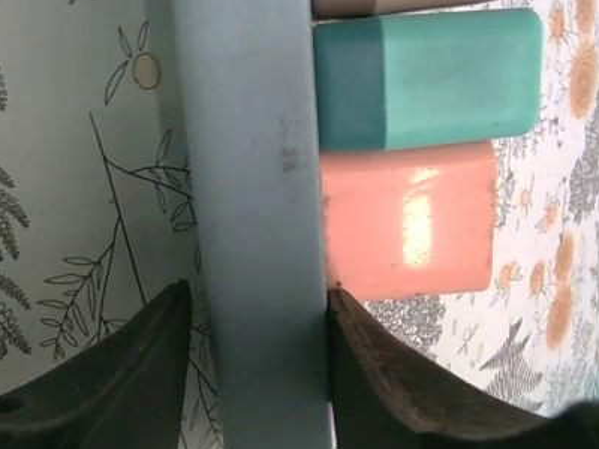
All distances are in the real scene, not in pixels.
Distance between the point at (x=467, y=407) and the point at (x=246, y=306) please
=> 6.3 cm
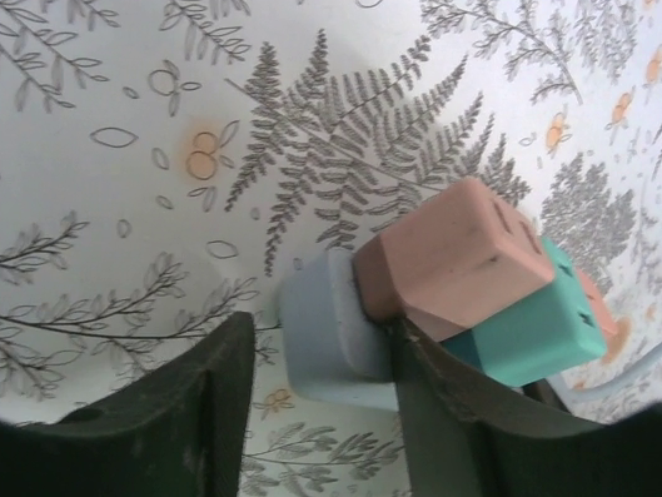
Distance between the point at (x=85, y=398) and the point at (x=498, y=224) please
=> 12.7 cm
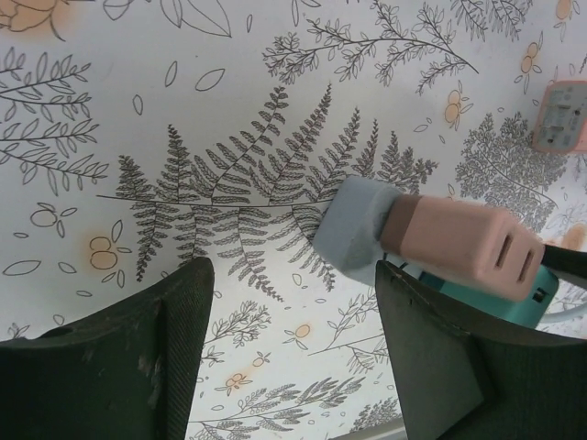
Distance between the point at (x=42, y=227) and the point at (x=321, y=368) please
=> 16.0 cm
